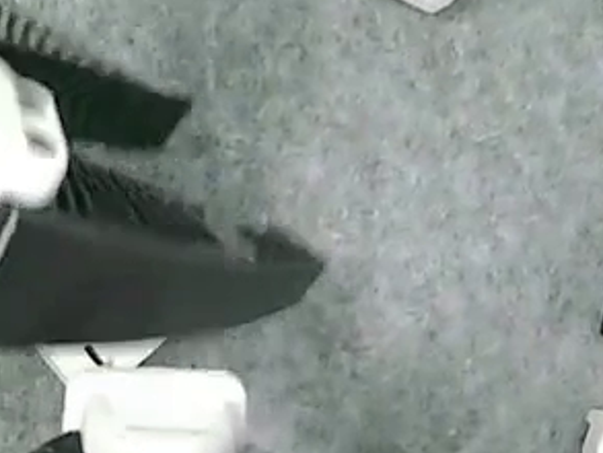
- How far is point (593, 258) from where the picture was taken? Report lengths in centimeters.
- around 33.0 centimeters
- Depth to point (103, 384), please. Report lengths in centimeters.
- around 12.5 centimeters
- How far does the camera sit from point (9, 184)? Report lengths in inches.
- around 4.3 inches
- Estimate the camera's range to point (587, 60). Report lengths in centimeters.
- around 33.9 centimeters
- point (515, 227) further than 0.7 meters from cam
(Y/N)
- N
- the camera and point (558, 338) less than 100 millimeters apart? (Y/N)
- N
